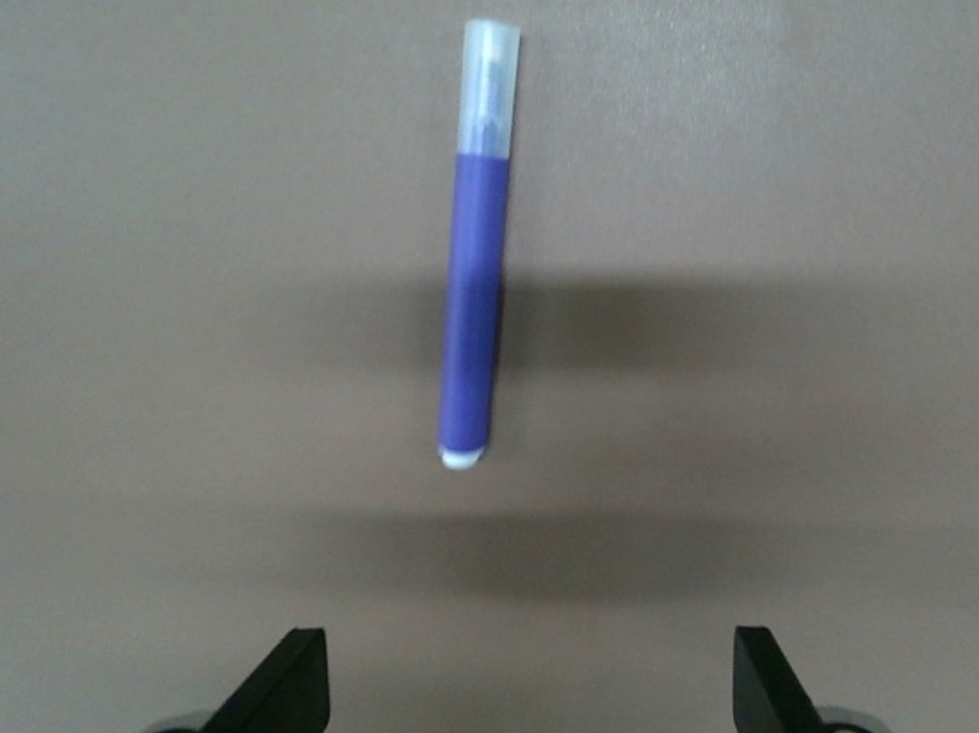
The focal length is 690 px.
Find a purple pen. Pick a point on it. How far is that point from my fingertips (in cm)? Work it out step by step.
Where the fingertips would meet: at (531, 643), depth ≈ 16.4 cm
Purple pen: at (472, 305), depth ≈ 20.8 cm
Ahead = object depth - fingertip depth = 20.8 - 16.4 = 4.4 cm
Right of the fingertips ≈ -2.1 cm
Down from the fingertips ≈ -8.6 cm
Distance = √(ahead² + right² + down²) = √(4.4² + (-2.1)² + (-8.6)²) = 9.9 cm
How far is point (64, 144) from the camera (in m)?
0.211
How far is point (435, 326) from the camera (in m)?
0.220
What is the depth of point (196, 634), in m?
0.260
